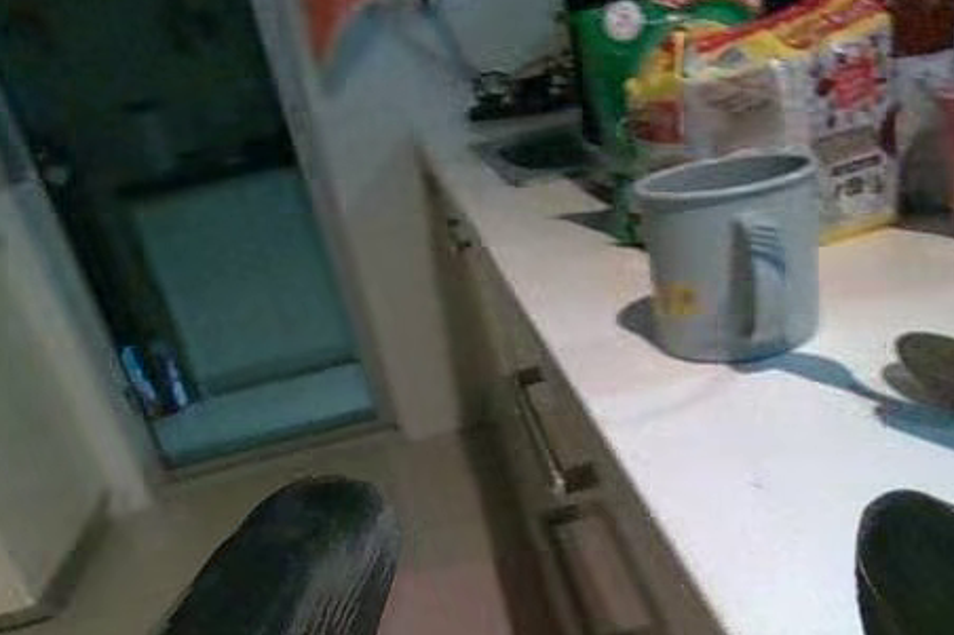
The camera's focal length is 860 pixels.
- the mug width estimate: 7.7 cm
- the mug depth from viewpoint: 37.0 cm
